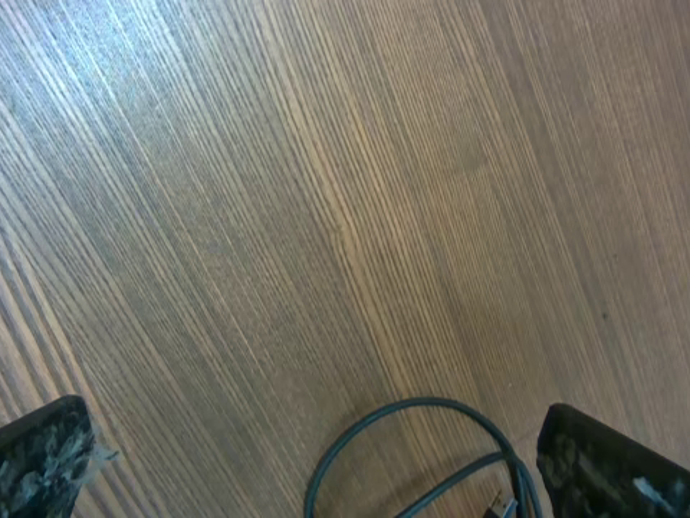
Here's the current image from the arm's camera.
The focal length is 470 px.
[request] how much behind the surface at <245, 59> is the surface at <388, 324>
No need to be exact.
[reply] Looks like 38mm.
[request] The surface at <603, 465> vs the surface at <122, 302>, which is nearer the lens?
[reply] the surface at <603, 465>
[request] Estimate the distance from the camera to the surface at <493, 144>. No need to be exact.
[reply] Approximately 262mm.
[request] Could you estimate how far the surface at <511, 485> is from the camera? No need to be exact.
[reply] About 284mm.
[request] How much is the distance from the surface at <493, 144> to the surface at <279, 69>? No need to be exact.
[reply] My estimate is 125mm.
